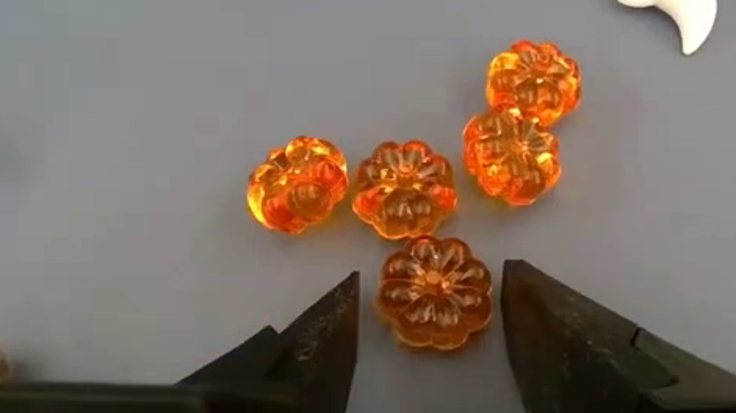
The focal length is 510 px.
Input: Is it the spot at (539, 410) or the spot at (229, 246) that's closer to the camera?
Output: the spot at (539, 410)
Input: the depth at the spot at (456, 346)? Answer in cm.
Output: 10.8 cm
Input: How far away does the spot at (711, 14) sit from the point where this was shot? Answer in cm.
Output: 14.4 cm
